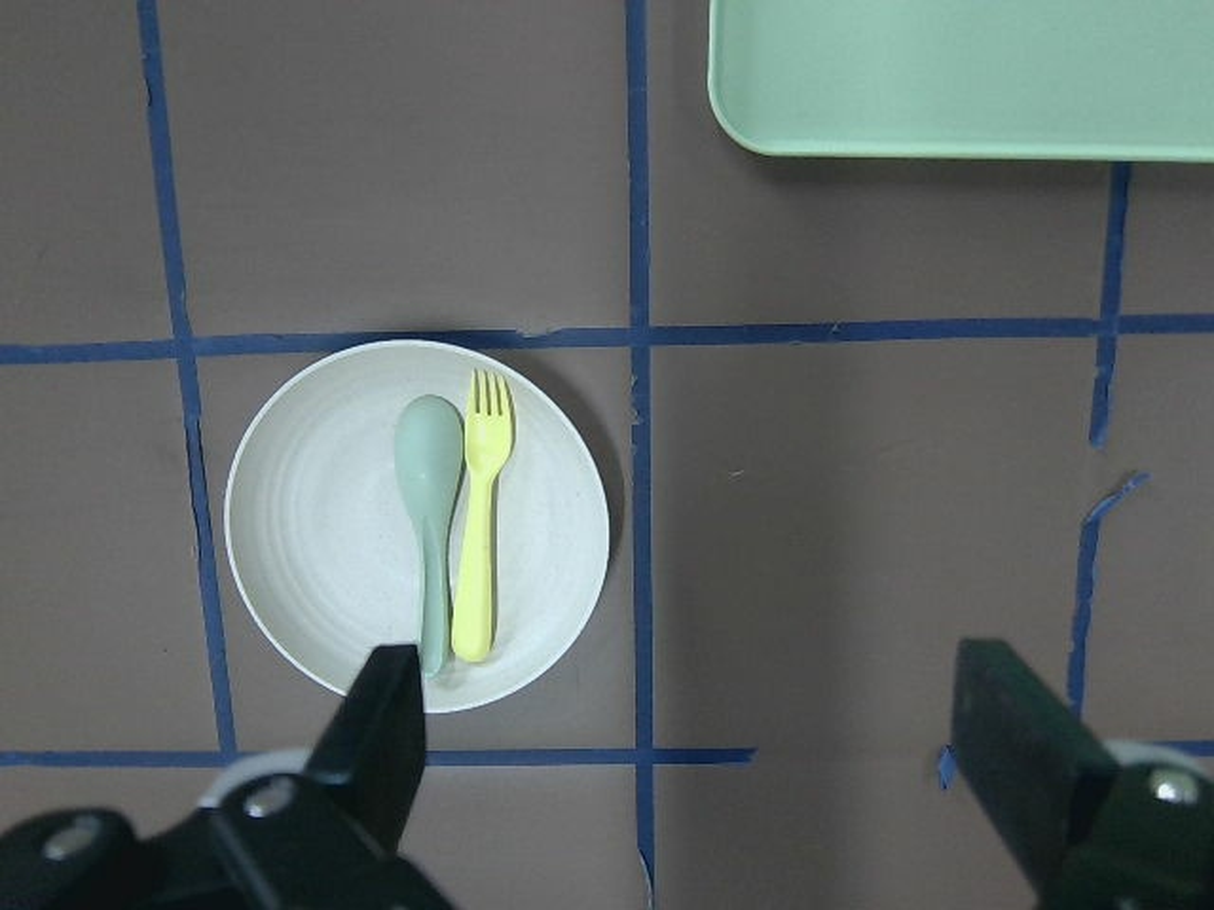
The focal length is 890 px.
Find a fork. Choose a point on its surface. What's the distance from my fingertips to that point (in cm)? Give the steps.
Where the fingertips would meet: at (686, 667), depth ≈ 15.9 cm
Fork: at (490, 412), depth ≈ 45.9 cm
Forward = object depth - fingertip depth = 45.9 - 15.9 = 30.0 cm
Right of the fingertips ≈ -8.0 cm
Down from the fingertips ≈ -5.9 cm
Total distance = √(forward² + right² + down²) = √(30.0² + (-8.0)² + (-5.9)²) = 31.6 cm
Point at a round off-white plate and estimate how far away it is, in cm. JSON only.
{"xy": [323, 550], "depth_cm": 48.3}
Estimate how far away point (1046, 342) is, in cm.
45.5
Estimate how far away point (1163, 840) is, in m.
0.091
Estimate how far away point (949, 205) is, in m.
0.443
